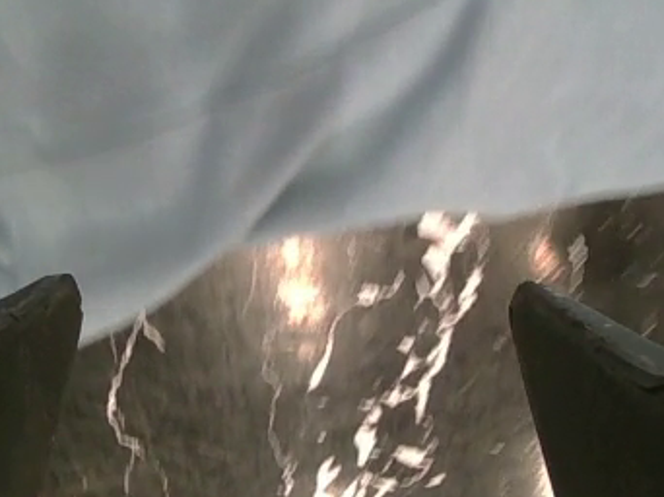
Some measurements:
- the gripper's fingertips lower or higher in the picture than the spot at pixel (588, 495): higher
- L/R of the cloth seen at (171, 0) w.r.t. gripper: left
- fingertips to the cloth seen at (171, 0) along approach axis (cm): 10.3
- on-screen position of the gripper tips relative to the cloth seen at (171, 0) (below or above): below
